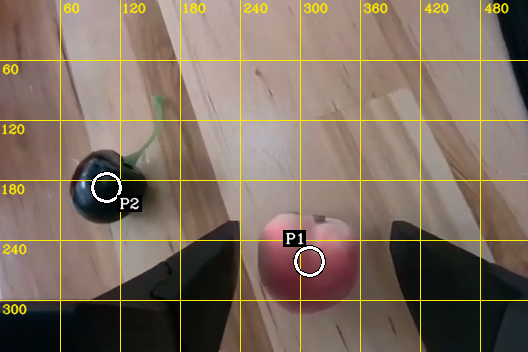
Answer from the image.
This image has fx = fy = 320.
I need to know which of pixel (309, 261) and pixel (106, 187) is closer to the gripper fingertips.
Pixel (309, 261).
